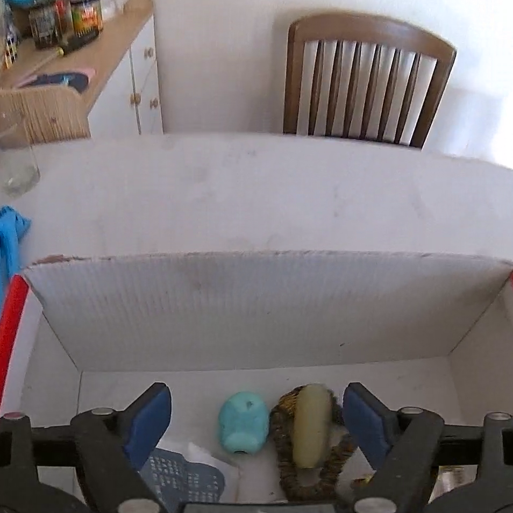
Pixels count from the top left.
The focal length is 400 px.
If I push the cardboard box near column 445, row 335 from its left side, will it move away from the centre or toward the centre of the photo?
Answer: away from the centre
Suppose the picture is rotated 270 degrees clockwise. Is the cardboard box near column 445, row 335 then in the bottom or top half?
Answer: top
